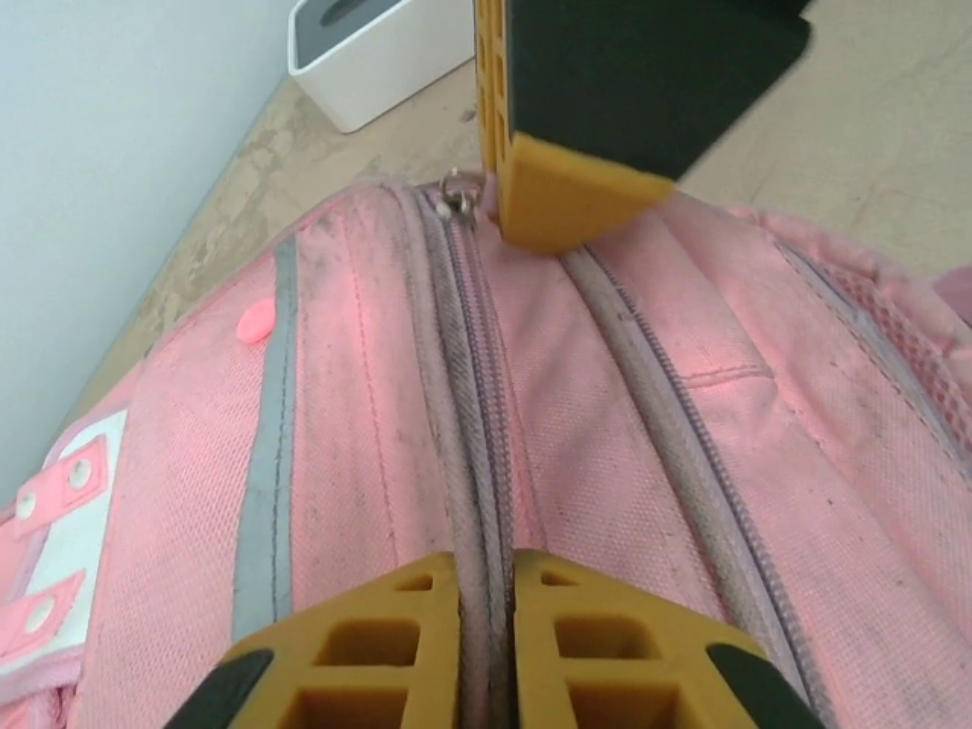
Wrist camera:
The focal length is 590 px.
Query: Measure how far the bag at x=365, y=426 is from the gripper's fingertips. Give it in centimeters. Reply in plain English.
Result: The gap between the jaw tips and the bag at x=365, y=426 is about 5.2 centimeters.
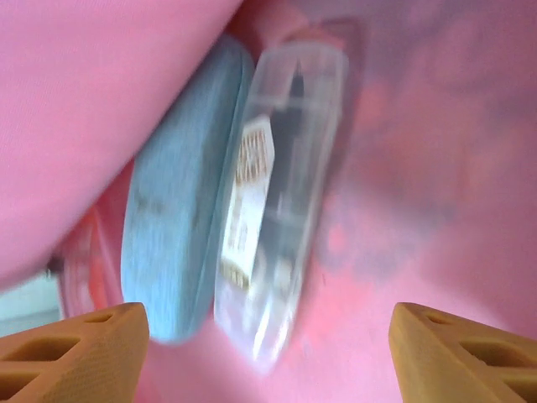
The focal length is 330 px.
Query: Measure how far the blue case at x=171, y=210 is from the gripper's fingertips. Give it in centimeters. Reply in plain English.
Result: The gap between the jaw tips and the blue case at x=171, y=210 is about 8.3 centimeters.
